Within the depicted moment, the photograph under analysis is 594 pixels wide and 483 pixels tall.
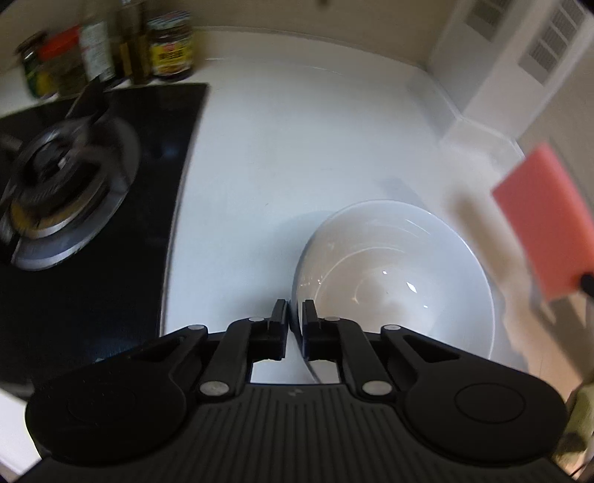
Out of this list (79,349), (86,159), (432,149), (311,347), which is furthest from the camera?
(432,149)

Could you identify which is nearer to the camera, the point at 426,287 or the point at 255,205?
the point at 426,287

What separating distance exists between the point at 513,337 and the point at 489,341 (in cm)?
16.5

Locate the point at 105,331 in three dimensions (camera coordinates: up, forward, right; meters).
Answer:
(-0.070, 0.172, -0.151)

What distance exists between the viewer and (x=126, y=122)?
0.269m

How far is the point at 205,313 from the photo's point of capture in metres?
0.203

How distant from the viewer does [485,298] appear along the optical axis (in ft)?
0.553

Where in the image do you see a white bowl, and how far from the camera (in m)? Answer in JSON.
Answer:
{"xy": [401, 275], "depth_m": 0.208}

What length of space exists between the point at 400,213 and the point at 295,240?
0.098 m

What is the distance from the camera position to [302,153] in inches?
11.78

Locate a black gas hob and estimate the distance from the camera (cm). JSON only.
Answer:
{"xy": [74, 193], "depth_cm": 19.9}

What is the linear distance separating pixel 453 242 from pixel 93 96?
395mm

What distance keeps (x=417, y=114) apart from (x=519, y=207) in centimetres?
30.0

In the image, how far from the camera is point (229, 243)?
234 mm

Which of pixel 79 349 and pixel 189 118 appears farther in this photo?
pixel 189 118

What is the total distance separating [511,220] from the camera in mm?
175

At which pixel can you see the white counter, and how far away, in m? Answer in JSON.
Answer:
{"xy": [297, 149], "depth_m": 0.301}

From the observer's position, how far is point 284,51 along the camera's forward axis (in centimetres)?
36.9

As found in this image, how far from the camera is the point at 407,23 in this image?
1.049ft

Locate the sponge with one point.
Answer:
(546, 223)

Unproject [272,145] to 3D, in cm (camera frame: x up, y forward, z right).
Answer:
(11.0, 29.6, -2.8)
